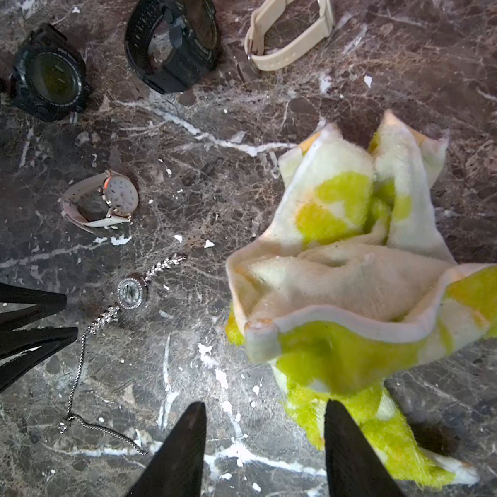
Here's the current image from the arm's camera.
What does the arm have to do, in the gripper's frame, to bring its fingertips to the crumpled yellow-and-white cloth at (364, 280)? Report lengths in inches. 1.8 inches to the right, then 0.8 inches up, then 1.9 inches forward
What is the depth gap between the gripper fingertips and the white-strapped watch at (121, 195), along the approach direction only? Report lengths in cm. 16.2 centimeters
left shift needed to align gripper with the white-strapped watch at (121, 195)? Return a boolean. true
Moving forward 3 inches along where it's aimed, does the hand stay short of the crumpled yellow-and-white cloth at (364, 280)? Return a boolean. false
